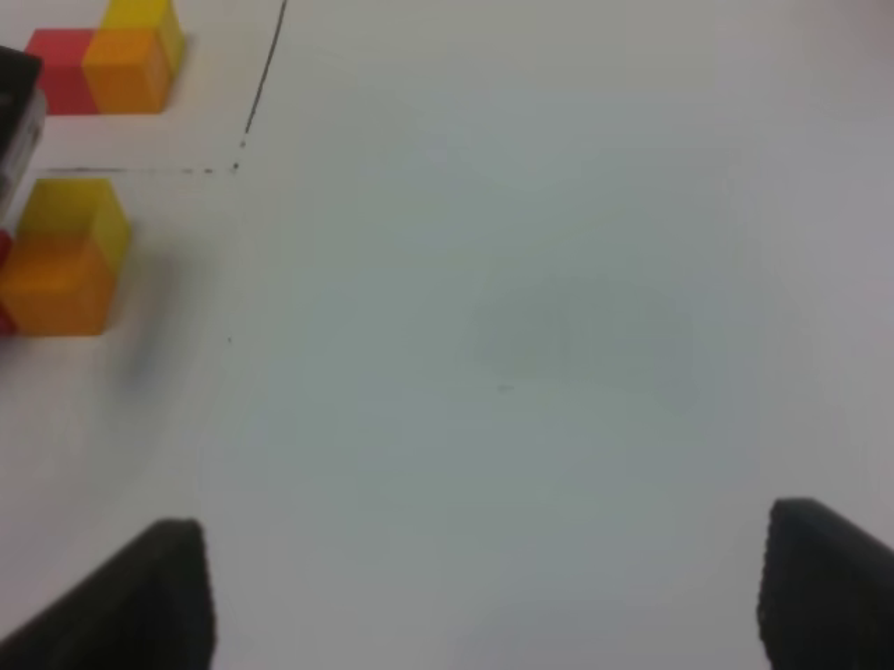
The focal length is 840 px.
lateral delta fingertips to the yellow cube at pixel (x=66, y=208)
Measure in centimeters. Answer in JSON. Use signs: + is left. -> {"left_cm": 20.7}
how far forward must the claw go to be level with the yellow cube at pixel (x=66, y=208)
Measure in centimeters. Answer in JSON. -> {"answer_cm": 35.2}
